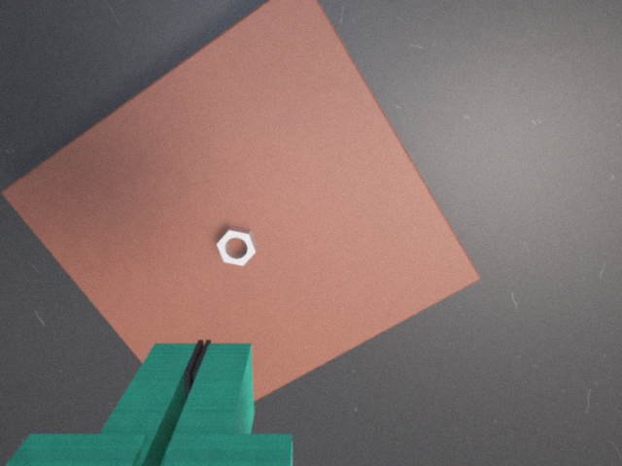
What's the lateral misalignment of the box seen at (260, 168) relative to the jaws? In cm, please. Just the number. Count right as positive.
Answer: +0.2
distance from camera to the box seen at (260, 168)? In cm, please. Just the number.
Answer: 23.8
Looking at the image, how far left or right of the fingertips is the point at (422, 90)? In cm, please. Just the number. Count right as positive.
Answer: +8.0
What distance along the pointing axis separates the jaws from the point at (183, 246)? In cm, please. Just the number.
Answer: 12.8
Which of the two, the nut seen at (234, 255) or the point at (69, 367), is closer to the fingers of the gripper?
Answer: nut seen at (234, 255)
